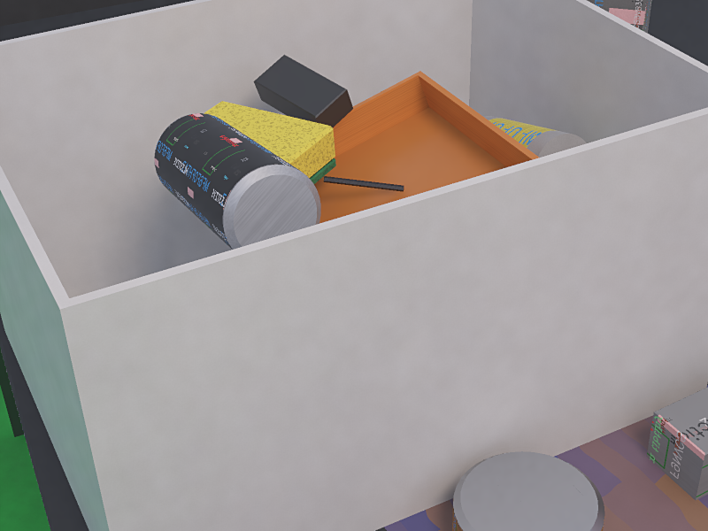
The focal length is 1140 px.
the box at (303, 93)-the can at (234, 181) closer to camera = can
measured distance the box at (303, 93) to the can at (234, 181) (cm) = 20.7
the surface at (697, 303) camera depth (cm) = 70.6
depth at the surface at (108, 368) (cm) = 52.1
distance from camera to the surface at (19, 336) (cm) = 73.7
more distant of the surface at (94, 405) / the surface at (395, 470) = surface at (395, 470)
the surface at (173, 203) depth (cm) = 84.4
the surface at (702, 396) z distance from camera (cm) = 70.2
